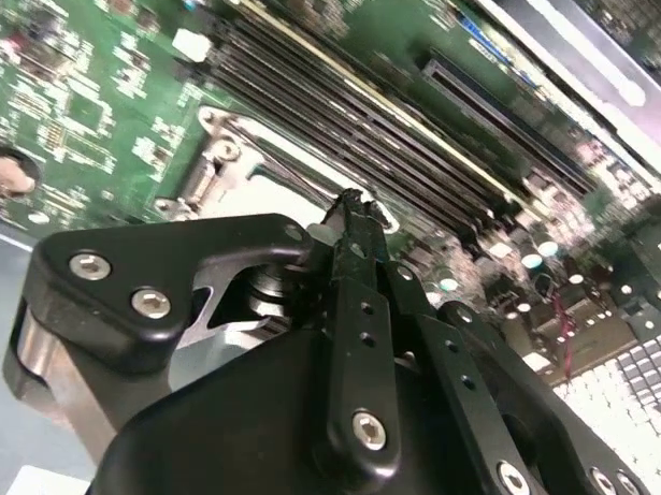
| depth margin point (631, 198) over point (310, 360) | 10.8 centimetres |
| which farther point (206, 31) or point (235, 368) | Point (206, 31) |
| front-most of point (163, 248), point (586, 4) | Point (163, 248) |
| estimated depth of point (568, 277) | 20.8 centimetres |
| point (568, 277) to point (631, 198) dist | 4.5 centimetres |
